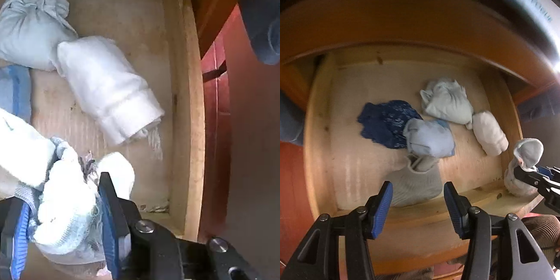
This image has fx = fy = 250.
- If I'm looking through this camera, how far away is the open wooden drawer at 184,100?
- ~175 mm.
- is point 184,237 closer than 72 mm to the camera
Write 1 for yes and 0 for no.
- 0
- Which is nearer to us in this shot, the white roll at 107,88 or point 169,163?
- The white roll at 107,88.
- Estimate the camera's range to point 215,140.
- ~507 mm.
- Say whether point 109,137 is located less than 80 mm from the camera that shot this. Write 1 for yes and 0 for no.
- 0
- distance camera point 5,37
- ~183 mm.
